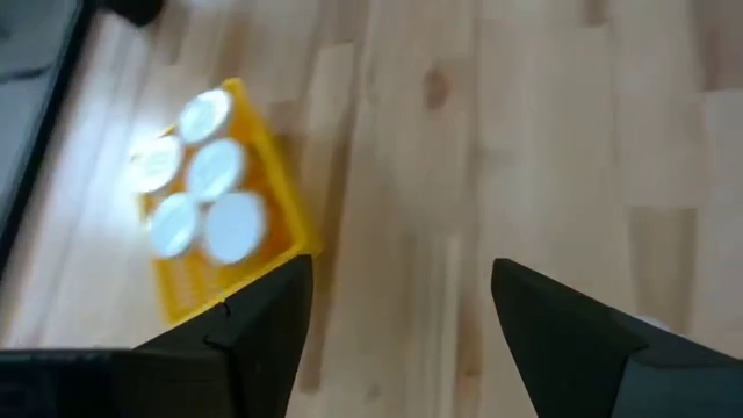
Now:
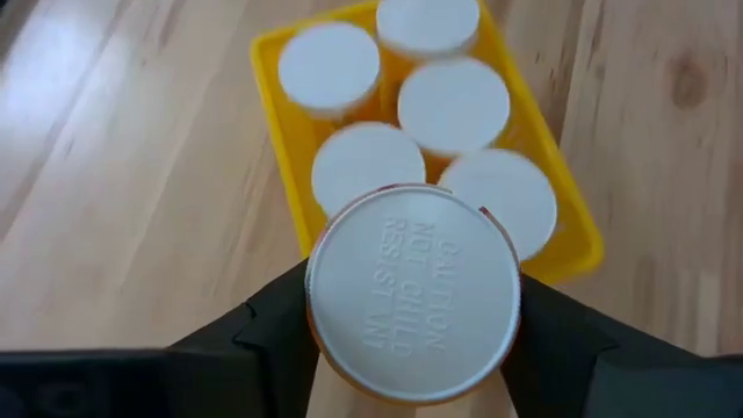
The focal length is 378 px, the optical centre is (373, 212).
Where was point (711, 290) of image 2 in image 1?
[454, 247]
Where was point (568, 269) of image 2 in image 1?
[283, 257]
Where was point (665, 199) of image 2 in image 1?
[421, 184]
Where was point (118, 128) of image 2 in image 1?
[102, 223]
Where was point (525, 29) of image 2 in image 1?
[325, 83]
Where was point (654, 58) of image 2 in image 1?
[413, 76]
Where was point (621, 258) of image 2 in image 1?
[391, 237]
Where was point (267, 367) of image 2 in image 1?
on the gripper
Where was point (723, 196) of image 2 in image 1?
[463, 171]
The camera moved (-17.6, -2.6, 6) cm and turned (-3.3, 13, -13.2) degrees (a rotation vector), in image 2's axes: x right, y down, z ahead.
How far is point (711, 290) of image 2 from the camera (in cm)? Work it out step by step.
Same point in image 1: (454, 247)
Lens distortion: small
Corrected for the turn = (454, 247) rotated by (3.3, -13, 13.2) degrees = (360, 232)
Disparity in x = 360 − 711 = -351 px
Pixels from centre = 360 − 373 = -13 px
Depth = (focal length × move right − pixels from centre × move ahead) ÷ disparity = (378 × (-17.6) − (-13) × 6) ÷ (-351) = (-6652.8 − (-78)) ÷ (-351) = -6574.8 ÷ (-351) = 18.7 cm
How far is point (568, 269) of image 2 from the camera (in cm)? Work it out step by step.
Same point in image 1: (283, 257)
Lens distortion: small
Corrected for the turn = (283, 257) rotated by (3.3, -13, 13.2) degrees = (180, 204)
Disparity in x = 180 − 568 = -388 px
Pixels from centre = 180 − 373 = -193 px
Depth = (focal length × move right − pixels from centre × move ahead) ÷ disparity = (378 × (-17.6) − (-193) × 6) ÷ (-388) = (-6652.8 − (-1158)) ÷ (-388) = -5494.8 ÷ (-388) = 14.2 cm
